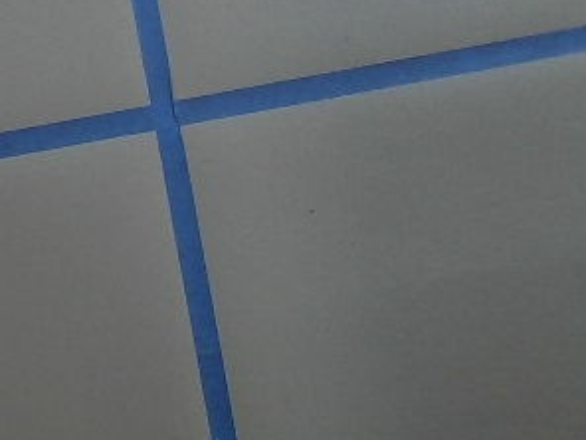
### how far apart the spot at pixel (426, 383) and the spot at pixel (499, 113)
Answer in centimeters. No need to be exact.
11 centimeters

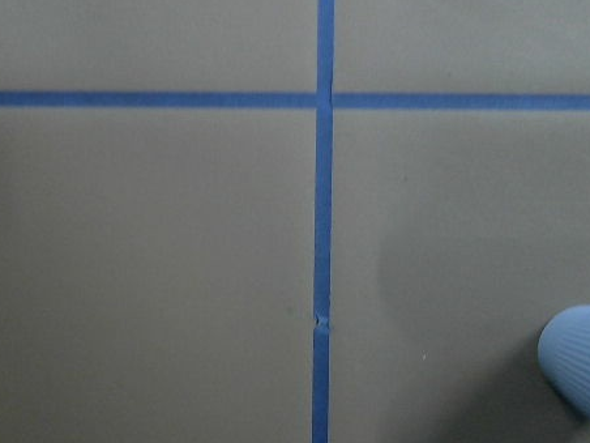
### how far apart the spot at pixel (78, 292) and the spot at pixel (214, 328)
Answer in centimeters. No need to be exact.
9 centimeters

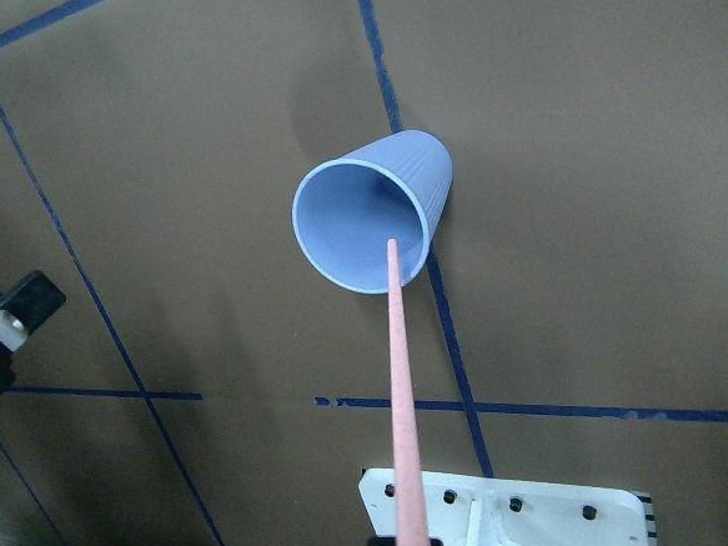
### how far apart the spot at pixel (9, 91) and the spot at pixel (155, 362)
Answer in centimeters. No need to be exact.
31 centimeters

